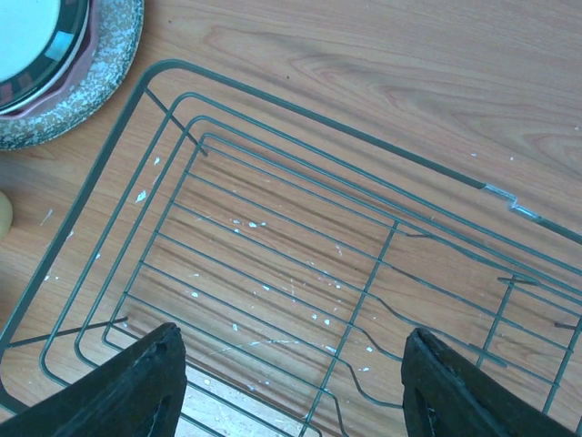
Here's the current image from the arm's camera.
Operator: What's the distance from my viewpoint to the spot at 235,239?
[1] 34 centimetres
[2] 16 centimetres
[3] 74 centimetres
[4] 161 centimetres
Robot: [1] 34 centimetres
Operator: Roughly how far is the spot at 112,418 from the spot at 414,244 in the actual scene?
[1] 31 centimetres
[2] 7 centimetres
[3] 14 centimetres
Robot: [1] 31 centimetres
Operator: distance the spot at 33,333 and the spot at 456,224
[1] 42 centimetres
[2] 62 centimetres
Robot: [1] 42 centimetres
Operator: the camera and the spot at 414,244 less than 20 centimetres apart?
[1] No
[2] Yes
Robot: [1] No
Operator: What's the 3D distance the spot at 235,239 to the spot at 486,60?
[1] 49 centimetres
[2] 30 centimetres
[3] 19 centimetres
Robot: [2] 30 centimetres
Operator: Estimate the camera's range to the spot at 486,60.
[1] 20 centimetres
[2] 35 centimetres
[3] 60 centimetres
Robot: [2] 35 centimetres
